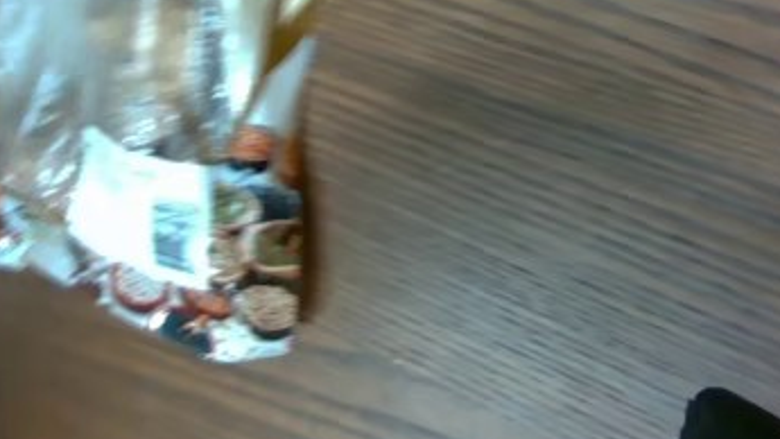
Question: To reach the snack bag at pixel <109, 175> from the image centre, should the gripper move towards or away from the image's right edge?
Answer: away from

Question: Measuring x from the photo's centre, increasing to the right, is the snack bag at pixel <109, 175>'s horizontal error positive or negative?
Answer: negative

